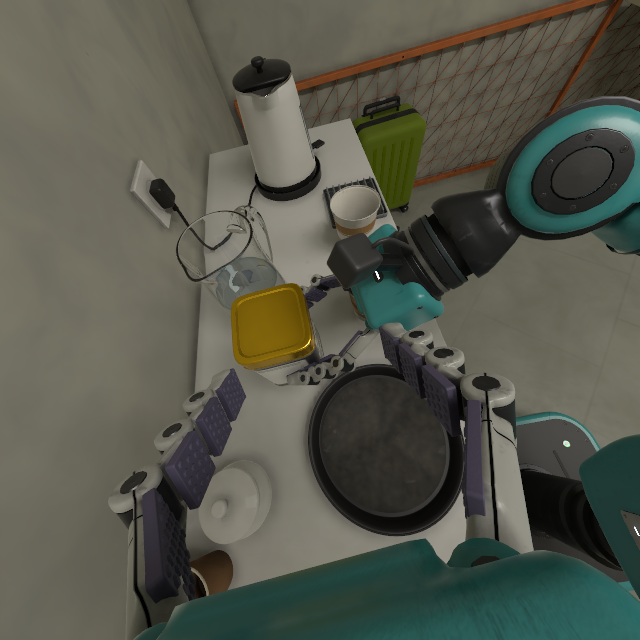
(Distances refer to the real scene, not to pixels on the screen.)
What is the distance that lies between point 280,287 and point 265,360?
77 millimetres

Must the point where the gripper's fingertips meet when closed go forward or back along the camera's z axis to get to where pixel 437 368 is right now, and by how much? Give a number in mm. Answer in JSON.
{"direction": "back", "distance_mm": 51}

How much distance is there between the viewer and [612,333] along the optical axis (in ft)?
3.87

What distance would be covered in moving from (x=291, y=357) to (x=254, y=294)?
7.7 cm

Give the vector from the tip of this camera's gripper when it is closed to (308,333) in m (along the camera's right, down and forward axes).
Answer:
(-0.005, -0.018, 0.075)

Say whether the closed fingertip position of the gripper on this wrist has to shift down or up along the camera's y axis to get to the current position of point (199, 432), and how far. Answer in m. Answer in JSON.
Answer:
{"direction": "down", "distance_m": 0.022}

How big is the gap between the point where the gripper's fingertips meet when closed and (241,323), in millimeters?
119

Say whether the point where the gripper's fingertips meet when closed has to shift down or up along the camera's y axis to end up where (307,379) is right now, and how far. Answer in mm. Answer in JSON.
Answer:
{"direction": "down", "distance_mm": 33}

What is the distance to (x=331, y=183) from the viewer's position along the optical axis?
634 mm

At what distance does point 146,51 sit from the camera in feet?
1.76

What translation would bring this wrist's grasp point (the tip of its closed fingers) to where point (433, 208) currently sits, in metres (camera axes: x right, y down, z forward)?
(0.085, -0.109, 0.024)

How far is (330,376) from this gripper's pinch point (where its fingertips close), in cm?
10.8

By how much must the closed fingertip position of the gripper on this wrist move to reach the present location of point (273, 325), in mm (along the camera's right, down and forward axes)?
(-39, -25, 85)

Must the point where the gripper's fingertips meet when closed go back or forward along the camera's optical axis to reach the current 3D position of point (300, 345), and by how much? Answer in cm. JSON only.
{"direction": "forward", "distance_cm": 7.1}

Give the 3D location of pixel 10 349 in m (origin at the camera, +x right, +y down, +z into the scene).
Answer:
(-0.269, 0.026, 0.211)

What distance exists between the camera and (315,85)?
1150 millimetres

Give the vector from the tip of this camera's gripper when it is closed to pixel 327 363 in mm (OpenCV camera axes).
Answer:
(13, 13, 95)

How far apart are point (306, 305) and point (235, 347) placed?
7.9 centimetres

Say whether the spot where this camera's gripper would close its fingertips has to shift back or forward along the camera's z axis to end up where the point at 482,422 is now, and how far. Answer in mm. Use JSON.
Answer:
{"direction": "back", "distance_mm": 79}

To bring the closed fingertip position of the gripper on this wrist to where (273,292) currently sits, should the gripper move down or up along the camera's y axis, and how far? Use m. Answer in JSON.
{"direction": "up", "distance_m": 0.058}
